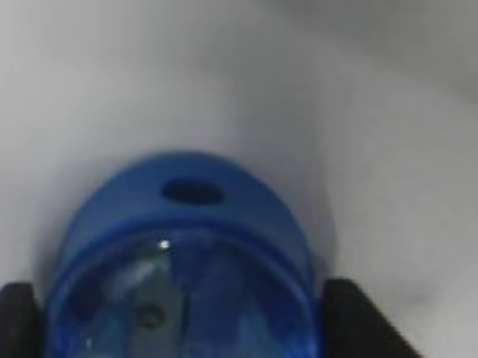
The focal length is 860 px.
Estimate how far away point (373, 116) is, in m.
0.114
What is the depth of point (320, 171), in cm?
11.7
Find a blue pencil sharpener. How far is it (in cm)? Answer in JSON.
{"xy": [183, 302], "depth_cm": 10.7}
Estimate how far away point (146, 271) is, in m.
0.104
